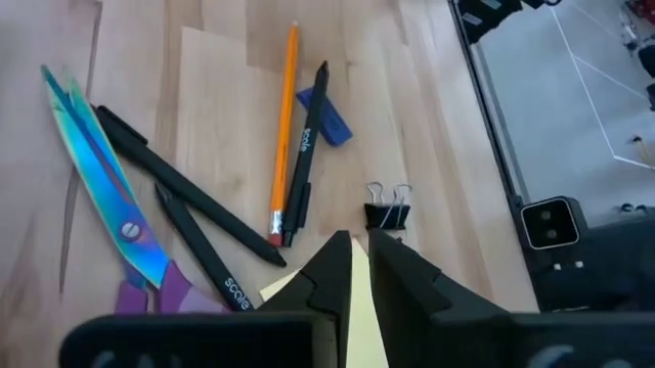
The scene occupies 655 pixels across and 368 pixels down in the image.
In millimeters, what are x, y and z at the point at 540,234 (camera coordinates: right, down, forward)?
(201, 44, 314)

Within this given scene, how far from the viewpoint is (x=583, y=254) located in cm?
30.7

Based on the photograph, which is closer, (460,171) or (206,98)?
(206,98)

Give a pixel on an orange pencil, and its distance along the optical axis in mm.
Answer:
(284,133), 229 mm

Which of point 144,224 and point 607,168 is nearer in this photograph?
point 144,224

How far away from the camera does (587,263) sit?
12.18 inches

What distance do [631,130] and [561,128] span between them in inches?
14.99

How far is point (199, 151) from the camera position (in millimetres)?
199

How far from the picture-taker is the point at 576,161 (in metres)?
2.185

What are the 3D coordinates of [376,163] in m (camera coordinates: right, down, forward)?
(0.037, -0.020, 0.269)

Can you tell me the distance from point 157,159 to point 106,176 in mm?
26

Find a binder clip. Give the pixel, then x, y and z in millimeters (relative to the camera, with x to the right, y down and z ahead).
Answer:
[387,213], at (42, 18, 244)

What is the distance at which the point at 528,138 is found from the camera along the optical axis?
2.446 meters

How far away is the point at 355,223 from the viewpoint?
0.238 meters

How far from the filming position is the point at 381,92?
0.991ft

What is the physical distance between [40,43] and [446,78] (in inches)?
13.63

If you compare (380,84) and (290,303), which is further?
(380,84)

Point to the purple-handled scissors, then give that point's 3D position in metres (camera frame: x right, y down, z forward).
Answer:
(102, 194), at (-0.107, 0.003, 0.155)

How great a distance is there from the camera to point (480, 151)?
0.351 m
